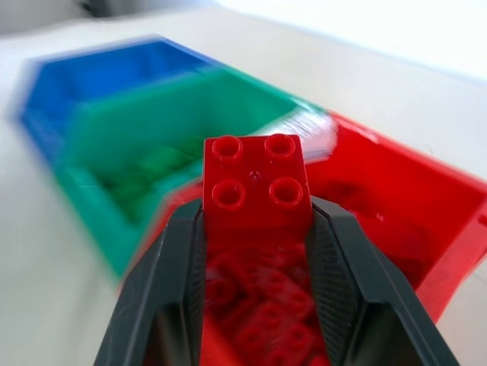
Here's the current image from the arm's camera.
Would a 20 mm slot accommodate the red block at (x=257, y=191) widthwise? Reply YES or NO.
NO
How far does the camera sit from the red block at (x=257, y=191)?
88 mm
